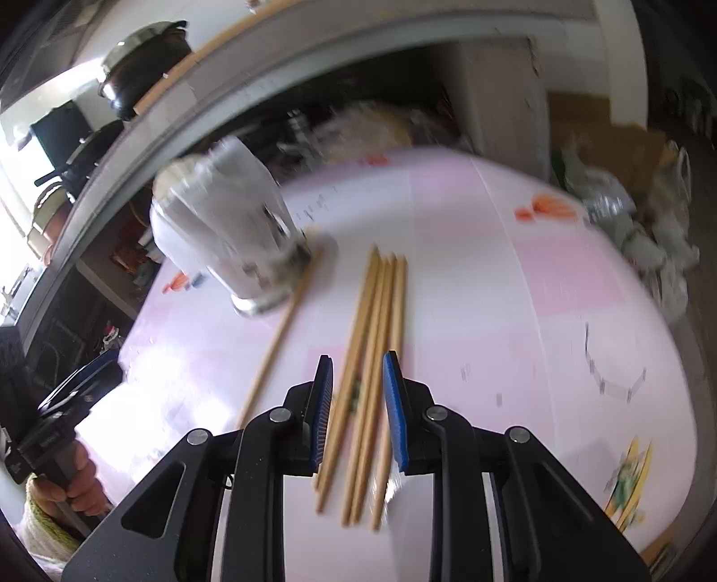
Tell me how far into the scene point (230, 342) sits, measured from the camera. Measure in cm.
29.2 centimeters
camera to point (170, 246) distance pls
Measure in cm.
22.2 centimeters
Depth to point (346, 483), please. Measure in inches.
6.2 inches
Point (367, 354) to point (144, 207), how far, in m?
1.317 meters
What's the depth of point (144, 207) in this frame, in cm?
95.4 centimeters
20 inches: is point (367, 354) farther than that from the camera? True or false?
False
